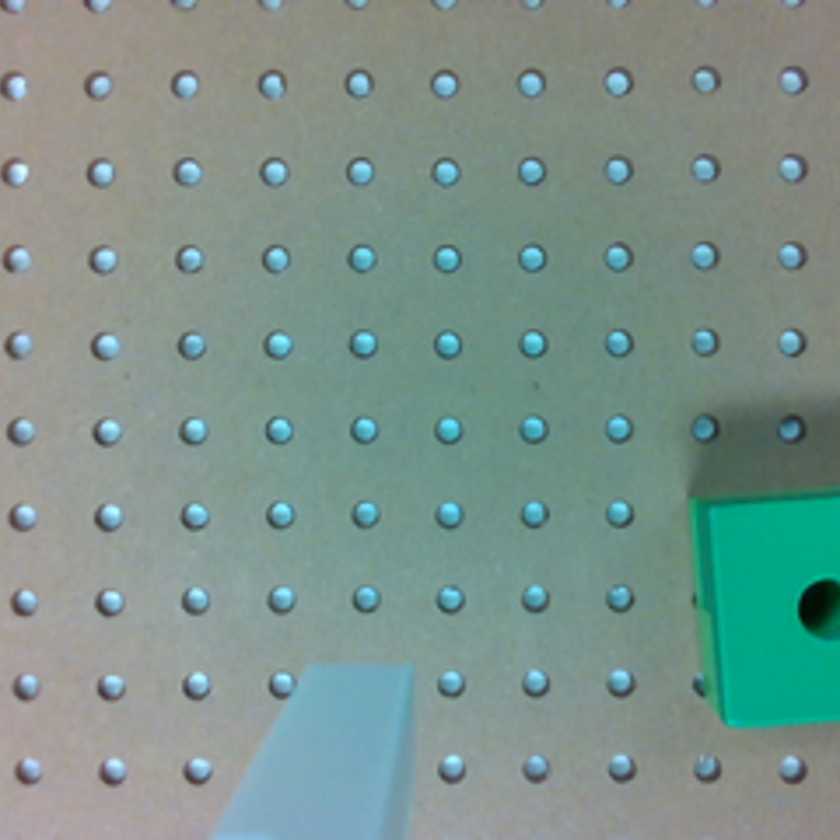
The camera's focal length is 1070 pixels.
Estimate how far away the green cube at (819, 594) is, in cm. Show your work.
True span ≈ 6.1 cm
Edges: (812, 490), (828, 717)
Span in pixels = sqrt((828 - 812)^2 + (717 - 490)^2) = 228 px
Depth = focal length * true span / span in pixels = 1070 * 6.1 / 228 = 28.6 cm
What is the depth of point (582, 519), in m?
0.32
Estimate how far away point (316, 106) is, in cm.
31.4
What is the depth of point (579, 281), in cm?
31.3
